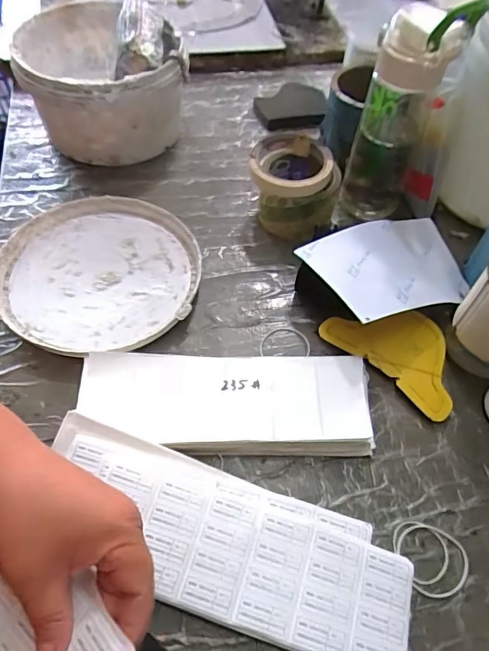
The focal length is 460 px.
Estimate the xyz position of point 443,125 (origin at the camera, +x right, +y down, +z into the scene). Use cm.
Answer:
(22.0, -22.0, 51.4)

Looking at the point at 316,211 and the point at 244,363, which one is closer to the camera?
the point at 244,363

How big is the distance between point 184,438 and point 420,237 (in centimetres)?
34.5

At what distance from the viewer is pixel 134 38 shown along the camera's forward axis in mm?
535

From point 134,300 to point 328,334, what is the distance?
0.21 m

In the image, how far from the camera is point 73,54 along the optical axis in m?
0.66

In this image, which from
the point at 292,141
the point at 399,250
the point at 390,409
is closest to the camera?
the point at 390,409

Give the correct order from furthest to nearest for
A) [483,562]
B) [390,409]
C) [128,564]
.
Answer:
[390,409] > [483,562] > [128,564]

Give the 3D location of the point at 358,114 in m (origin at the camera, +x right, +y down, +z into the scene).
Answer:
(0.135, -0.248, 0.551)

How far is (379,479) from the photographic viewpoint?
403mm

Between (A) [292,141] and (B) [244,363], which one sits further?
(A) [292,141]

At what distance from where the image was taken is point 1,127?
137.2 centimetres

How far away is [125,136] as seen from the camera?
595mm

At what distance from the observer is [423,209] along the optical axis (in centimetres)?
55.6

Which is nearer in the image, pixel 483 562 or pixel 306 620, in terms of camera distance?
pixel 306 620

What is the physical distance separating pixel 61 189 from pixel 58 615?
1.639 feet

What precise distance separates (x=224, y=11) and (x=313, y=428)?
2.417ft

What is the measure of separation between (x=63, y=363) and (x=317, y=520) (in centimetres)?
28.0

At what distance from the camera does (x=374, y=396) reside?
44.7 centimetres

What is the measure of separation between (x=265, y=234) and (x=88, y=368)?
26.3 centimetres

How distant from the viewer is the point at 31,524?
240mm

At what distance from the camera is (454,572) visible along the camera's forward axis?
1.183ft

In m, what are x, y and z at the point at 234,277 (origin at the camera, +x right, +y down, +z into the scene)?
(-0.012, -0.055, 0.527)
